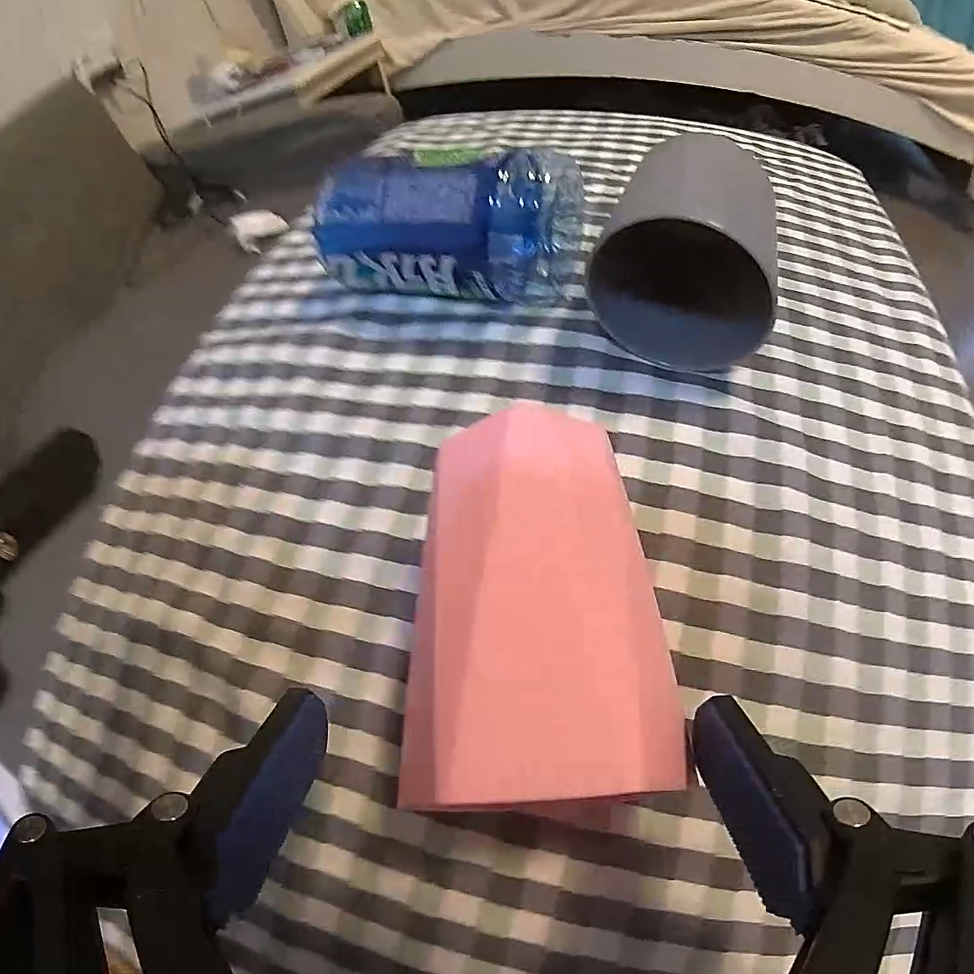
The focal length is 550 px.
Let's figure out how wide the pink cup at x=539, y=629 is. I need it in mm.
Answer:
It's about 54 mm across.
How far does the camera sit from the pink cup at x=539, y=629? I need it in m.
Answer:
Close to 0.105 m.
